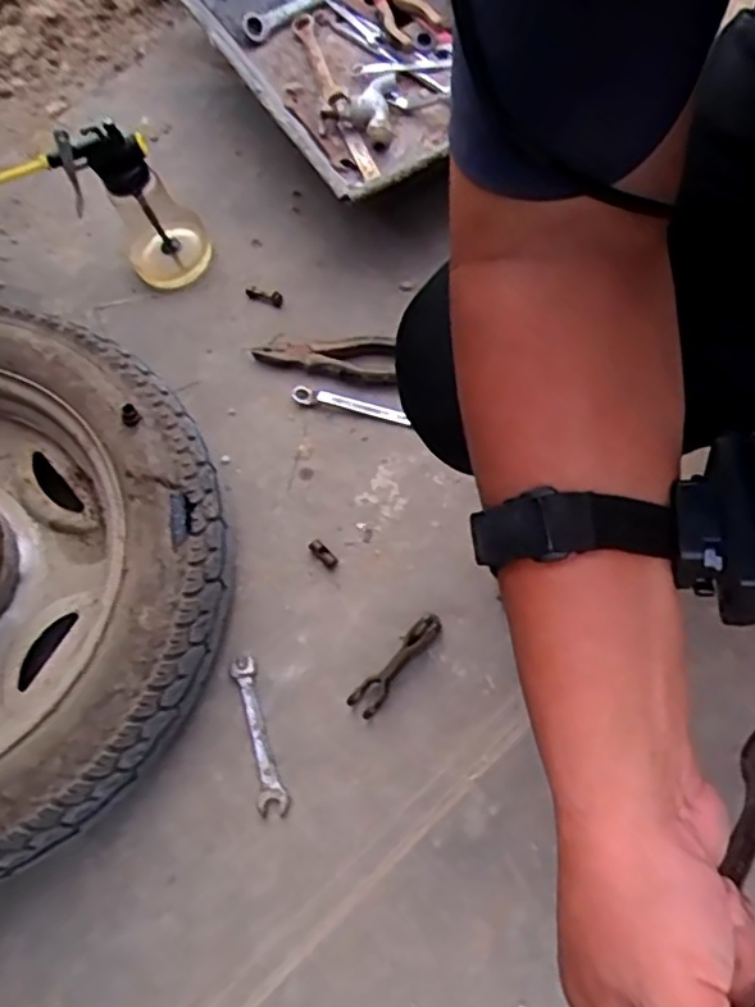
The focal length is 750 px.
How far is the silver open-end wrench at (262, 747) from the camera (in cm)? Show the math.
Edge pixels: (248, 656), (280, 817)
Actual size across the line of sight ≈ 12.1 cm
Apparent size = √((280 - 248)² + (817 - 656)²) = 164 px
Depth = focal length · actual size / apparent size = 750 · 12.1 / 164 = 55.3 cm
